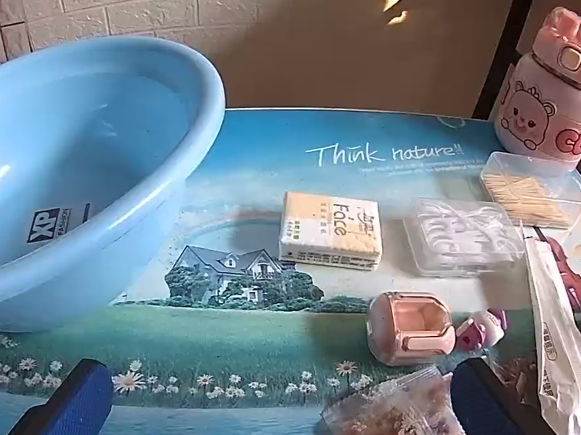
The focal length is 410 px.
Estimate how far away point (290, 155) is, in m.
0.330
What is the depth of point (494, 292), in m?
0.246
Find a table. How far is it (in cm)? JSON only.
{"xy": [217, 167], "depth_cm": 31.6}
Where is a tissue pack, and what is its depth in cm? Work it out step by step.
Location: (332, 231)
Edge pixels: (281, 226), (381, 237)
Size in the image = sqrt((381 - 281)^2 + (237 - 226)^2) = 101 px
Physical size ≈ 6.2 cm
Depth = focal length * physical size / size in the image = 410 * 6.2 / 101 = 25.2 cm
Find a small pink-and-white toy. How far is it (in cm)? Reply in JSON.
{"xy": [480, 329], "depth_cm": 20.5}
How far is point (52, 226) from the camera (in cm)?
26.3
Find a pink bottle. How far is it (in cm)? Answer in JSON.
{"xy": [555, 88], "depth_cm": 28.2}
